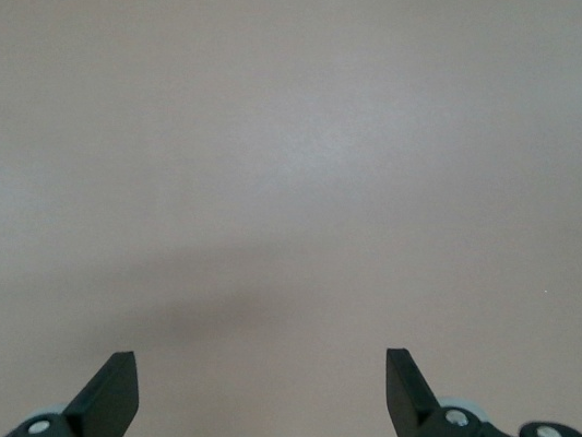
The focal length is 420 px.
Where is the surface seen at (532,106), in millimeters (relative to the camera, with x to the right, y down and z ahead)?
(370, -172, 638)

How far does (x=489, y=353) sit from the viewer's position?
2.162 feet

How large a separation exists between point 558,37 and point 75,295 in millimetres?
830

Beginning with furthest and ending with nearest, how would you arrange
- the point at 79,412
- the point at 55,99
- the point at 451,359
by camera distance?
the point at 451,359 > the point at 55,99 > the point at 79,412

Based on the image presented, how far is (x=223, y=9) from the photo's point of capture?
614 millimetres

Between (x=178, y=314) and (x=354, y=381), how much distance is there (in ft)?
0.943

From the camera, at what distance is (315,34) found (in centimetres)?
62.1

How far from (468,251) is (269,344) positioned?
13.25 inches

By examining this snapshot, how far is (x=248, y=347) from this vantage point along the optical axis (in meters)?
0.647

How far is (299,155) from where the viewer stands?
632 mm

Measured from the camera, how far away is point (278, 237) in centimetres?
63.8

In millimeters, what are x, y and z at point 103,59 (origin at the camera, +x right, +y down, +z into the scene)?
(-278, -235, 613)

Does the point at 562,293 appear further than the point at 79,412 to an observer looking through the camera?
Yes

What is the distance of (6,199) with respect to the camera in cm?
62.1

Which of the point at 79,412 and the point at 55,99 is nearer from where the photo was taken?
the point at 79,412

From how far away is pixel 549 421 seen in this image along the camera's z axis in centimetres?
66.9

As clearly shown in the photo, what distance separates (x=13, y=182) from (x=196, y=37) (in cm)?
34.7

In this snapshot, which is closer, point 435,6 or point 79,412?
point 79,412

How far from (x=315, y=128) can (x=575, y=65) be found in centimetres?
41.4

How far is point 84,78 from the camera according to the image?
0.614 meters

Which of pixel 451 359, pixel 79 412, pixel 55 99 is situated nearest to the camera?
pixel 79 412

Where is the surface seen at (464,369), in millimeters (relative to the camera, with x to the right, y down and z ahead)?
(269, 234, 659)

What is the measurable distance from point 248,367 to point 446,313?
0.314 m
